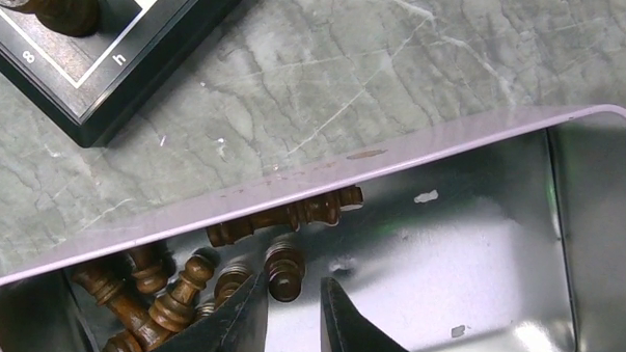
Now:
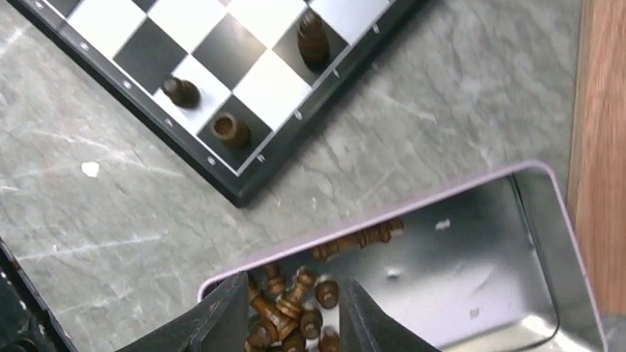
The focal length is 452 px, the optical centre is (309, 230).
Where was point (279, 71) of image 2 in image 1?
out of view
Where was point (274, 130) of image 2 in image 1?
[144, 6]
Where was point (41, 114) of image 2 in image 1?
out of view
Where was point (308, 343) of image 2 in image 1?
out of view
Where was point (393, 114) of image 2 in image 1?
[364, 2]
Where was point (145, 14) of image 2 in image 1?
out of view
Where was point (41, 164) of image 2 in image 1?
out of view
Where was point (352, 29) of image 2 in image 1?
out of view
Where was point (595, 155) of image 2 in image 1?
out of view
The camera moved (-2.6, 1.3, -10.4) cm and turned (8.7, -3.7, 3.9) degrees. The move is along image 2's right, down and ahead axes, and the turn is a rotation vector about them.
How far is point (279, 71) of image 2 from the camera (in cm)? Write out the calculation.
Same point in image 1: out of view, so can't triangulate
Estimated depth ~ 24.9 cm
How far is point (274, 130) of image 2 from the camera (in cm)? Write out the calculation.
Same point in image 1: (144, 6)
Lens distortion: small
Corrected for the turn = (144, 6) rotated by (-8.7, 3.7, -3.9) degrees = (173, 99)
Shift in x = 173 - 274 = -101 px
Pixels from centre = 173 - 309 = -136 px
Depth = (focal length * move right - pixels from centre * move ahead) / shift = (452 * (-2.6) - (-136) * (-10.4)) / (-101) = (-1175.2 - 1414.4) / (-101) = -2589.6 / (-101) = 25.6 cm
